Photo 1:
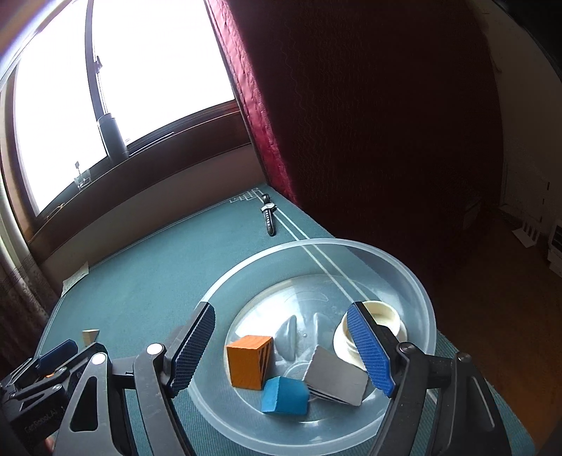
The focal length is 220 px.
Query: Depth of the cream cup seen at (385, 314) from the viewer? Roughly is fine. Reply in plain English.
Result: It's 16 centimeters away.
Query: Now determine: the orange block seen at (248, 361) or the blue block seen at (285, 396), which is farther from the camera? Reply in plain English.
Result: The orange block is deeper.
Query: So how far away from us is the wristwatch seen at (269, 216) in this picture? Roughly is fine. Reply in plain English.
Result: About 39 centimeters from the camera.
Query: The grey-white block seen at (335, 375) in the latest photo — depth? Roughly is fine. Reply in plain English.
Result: The camera is 13 centimeters from the grey-white block seen at (335, 375) in the latest photo.
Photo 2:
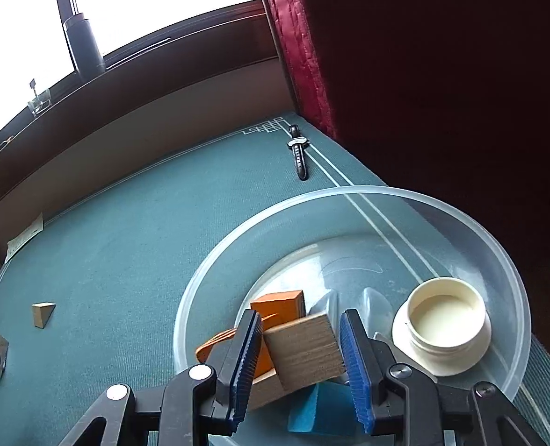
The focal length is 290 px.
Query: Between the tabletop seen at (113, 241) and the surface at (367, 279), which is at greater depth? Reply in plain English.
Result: the tabletop seen at (113, 241)
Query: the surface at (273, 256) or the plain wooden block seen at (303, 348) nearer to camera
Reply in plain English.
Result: Pretty sure it's the plain wooden block seen at (303, 348).
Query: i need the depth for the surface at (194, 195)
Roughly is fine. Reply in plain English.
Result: It's about 39 centimeters away.
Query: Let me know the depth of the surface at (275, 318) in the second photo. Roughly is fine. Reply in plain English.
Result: It's 17 centimeters away.
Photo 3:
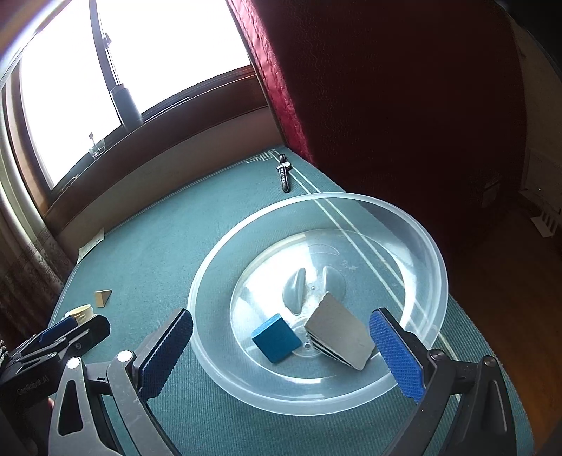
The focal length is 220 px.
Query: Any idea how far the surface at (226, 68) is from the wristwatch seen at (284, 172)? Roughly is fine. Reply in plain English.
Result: My estimate is 56 centimeters.
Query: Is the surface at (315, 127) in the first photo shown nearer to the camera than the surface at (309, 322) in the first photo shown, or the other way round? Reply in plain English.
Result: That would be the surface at (309, 322) in the first photo shown.
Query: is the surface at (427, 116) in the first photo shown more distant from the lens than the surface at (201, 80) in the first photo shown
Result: No
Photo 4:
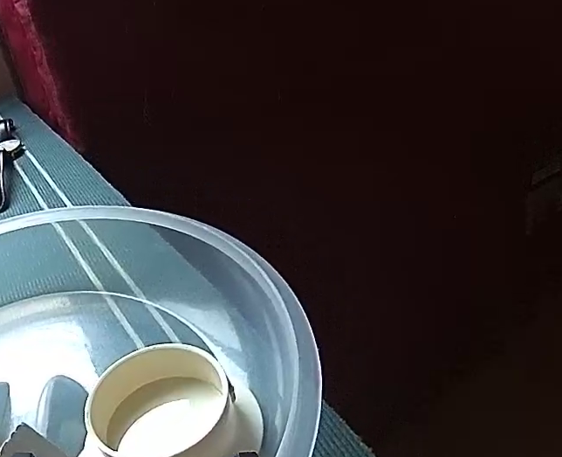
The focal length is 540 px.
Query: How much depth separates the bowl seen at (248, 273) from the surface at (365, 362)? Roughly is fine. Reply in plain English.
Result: Close to 58 centimeters.
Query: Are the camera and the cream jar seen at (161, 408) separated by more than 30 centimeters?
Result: No
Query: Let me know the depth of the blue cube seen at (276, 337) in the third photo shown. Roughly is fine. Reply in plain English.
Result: Roughly 16 centimeters from the viewpoint.
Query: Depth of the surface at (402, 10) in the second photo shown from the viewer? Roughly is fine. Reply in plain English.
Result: Estimated at 31 centimeters.
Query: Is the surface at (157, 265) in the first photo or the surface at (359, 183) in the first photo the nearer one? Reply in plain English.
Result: It looks like the surface at (157, 265) in the first photo is nearer.
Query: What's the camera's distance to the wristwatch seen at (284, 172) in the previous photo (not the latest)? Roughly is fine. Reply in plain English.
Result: Approximately 38 centimeters.
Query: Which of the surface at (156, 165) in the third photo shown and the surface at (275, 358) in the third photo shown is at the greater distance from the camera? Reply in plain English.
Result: The surface at (156, 165) in the third photo shown, by depth.
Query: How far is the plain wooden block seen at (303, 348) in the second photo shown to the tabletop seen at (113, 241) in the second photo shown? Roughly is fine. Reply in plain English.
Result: 34 centimeters or so.
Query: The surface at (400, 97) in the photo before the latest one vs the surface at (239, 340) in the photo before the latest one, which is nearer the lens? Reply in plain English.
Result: The surface at (239, 340) in the photo before the latest one is the nearer one.
